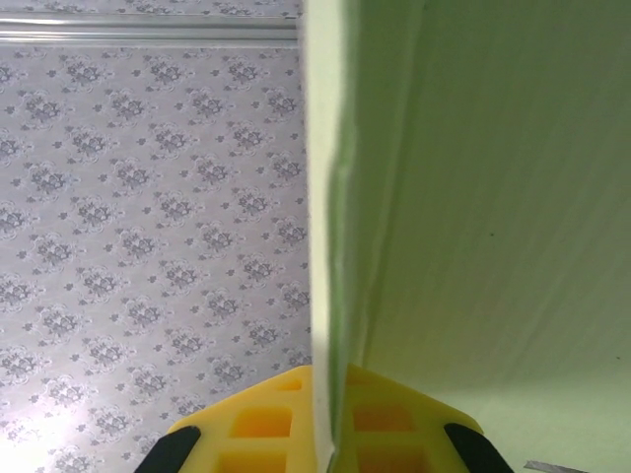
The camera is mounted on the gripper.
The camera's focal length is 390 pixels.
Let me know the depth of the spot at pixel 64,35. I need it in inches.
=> 24 inches
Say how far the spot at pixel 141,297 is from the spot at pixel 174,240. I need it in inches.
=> 4 inches
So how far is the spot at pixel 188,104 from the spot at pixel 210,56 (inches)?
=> 4 inches
